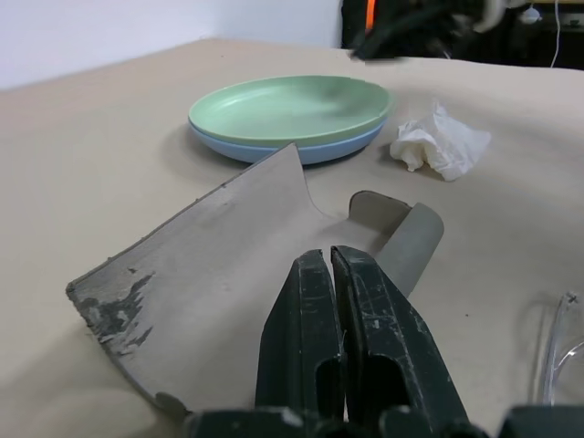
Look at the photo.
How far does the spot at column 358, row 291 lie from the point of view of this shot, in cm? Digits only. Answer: 7.3
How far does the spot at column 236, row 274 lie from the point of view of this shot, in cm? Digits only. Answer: 18.0
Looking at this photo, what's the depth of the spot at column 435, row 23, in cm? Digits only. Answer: 27.9
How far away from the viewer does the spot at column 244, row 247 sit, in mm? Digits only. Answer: 186
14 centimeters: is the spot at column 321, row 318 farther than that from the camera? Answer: No
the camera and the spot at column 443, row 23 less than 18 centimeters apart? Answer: No
